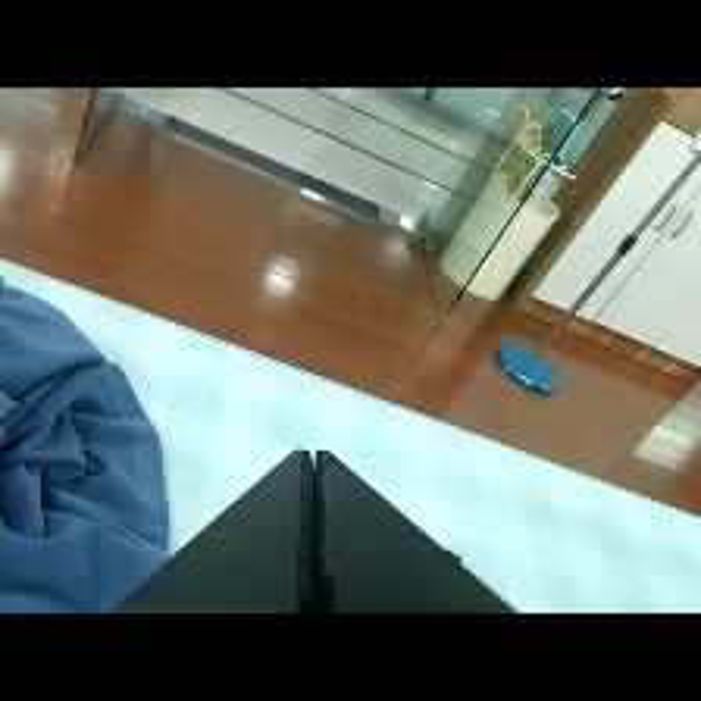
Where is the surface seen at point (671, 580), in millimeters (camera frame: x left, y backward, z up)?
(-289, -632, -183)

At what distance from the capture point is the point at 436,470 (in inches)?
24.09

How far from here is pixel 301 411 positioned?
599mm

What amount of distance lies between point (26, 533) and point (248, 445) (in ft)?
0.576

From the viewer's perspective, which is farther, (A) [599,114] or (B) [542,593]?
(A) [599,114]

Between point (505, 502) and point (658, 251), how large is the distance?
2776 mm

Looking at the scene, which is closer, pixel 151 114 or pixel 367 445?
pixel 367 445

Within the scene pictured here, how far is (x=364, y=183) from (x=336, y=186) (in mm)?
128

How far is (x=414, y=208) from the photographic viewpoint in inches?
135.87

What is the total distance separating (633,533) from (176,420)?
41.3cm

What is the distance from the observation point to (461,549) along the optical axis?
552 millimetres

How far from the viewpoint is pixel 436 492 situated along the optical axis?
0.590 m

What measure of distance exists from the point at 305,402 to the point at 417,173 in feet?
9.555

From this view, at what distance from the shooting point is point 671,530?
691 millimetres

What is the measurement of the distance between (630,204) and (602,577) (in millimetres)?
2644

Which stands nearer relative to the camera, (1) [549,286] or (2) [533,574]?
(2) [533,574]

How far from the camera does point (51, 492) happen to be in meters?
0.429

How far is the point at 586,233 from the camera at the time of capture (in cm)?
300.7

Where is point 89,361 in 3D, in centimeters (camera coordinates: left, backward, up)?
(15.0, -47.6, 0.1)

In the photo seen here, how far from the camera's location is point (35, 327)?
0.466 meters

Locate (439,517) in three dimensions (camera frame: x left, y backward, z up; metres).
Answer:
(-0.085, -0.568, -0.117)
